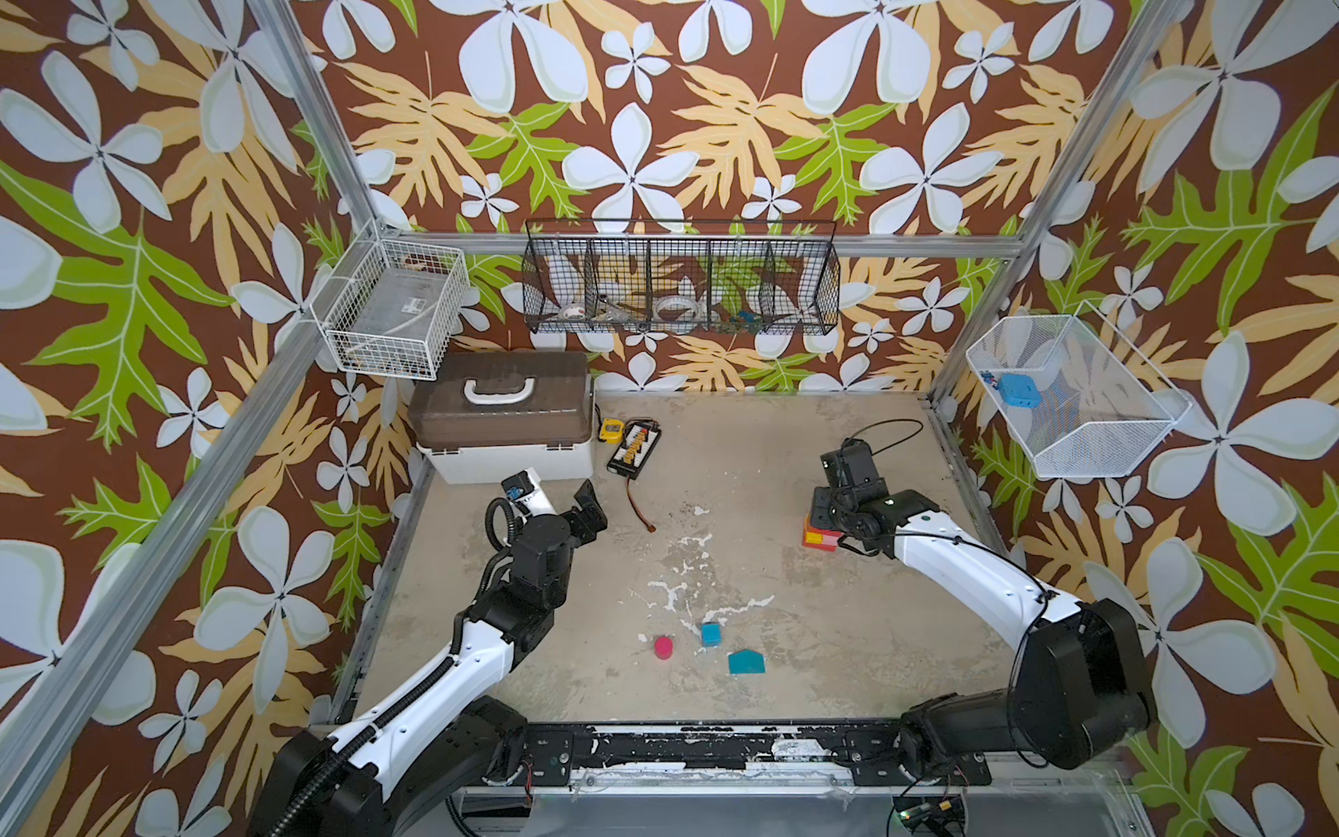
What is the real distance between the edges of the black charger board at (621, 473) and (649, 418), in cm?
15.0
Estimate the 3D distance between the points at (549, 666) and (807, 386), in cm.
85.0
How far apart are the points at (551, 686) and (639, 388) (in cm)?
70.0
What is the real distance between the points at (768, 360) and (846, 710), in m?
0.736
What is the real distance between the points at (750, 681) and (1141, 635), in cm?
55.4
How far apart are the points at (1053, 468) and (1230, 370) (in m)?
0.310
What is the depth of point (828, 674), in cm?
83.6
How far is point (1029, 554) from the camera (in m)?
0.966
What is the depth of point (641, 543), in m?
0.986
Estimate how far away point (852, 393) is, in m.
1.268
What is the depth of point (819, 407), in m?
1.209
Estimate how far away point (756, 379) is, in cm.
124.9
